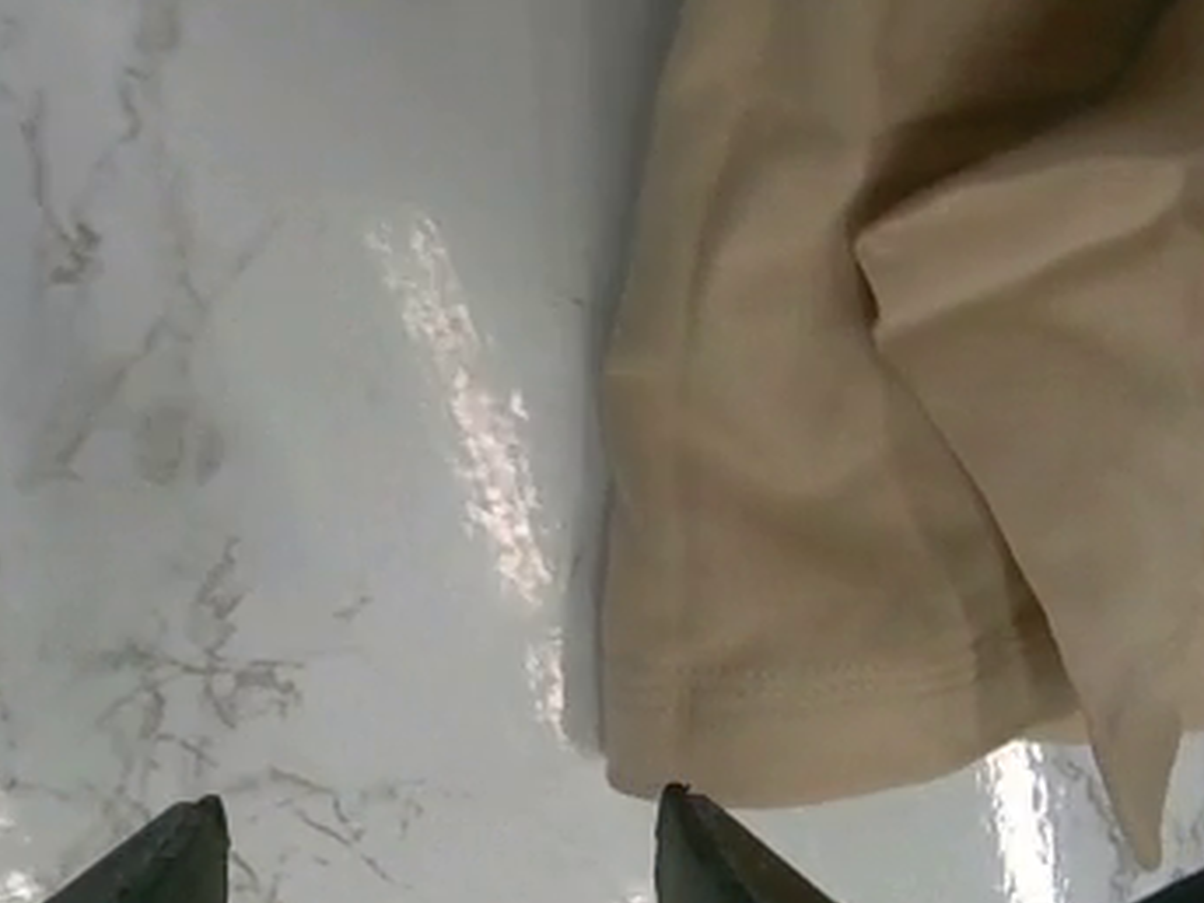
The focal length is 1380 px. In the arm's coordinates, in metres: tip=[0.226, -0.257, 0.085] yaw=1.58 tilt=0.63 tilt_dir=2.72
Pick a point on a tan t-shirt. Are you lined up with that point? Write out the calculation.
Tan t-shirt: pixel (1079, 355)
Where the gripper would land if it went straight down: (304, 635)
Error right in the picture ≈ 0.117 m
Error up in the picture ≈ 0.042 m
Picture right, in the arm's axes = (cos(yaw), sin(yaw)) = (cos(1.58), sin(1.58)) = (-0.009, 1.000)
Picture up, in the arm's axes = (-sin(yaw), cos(yaw)) = (-1.000, -0.009)
Move = error right × picture right + error up × picture up = 0.117 × (-0.009, 1.000) + 0.042 × (-1.000, -0.009) = (-0.043, 0.117) m
New position = tip + move = (0.226, -0.257) + (-0.043, 0.117) = (0.183, -0.140) m
Distance to move = √((-0.043)² + 0.117²) = 0.125 m
Lined up (within 0.02 m)? 0.125 ≥ 0.02, so no
